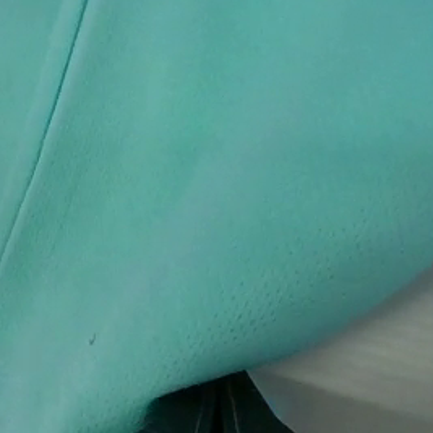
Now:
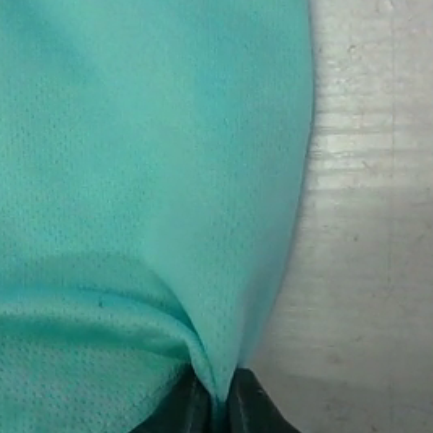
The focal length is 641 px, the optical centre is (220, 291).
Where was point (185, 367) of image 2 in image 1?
moved
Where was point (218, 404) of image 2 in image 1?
moved
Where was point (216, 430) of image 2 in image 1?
moved
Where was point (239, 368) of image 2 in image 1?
moved
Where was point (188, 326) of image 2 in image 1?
moved
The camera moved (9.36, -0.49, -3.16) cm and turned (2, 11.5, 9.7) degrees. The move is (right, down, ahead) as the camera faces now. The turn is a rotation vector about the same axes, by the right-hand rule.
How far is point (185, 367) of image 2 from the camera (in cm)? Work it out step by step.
In image 1: it moved, so can't triangulate
Depth by eye ≈ 14.4 cm
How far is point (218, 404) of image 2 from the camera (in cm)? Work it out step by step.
In image 1: it moved, so can't triangulate
Depth by eye ≈ 13.8 cm
